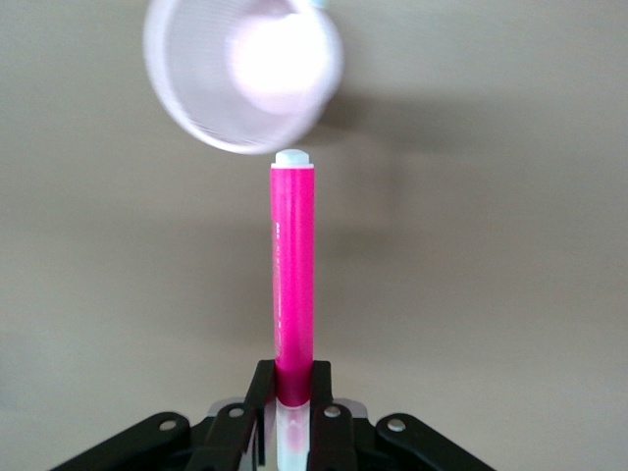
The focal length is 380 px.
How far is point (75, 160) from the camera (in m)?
0.331
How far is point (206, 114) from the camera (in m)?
0.220
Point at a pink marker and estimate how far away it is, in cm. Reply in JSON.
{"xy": [292, 174], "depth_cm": 12.6}
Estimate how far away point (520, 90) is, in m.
0.258
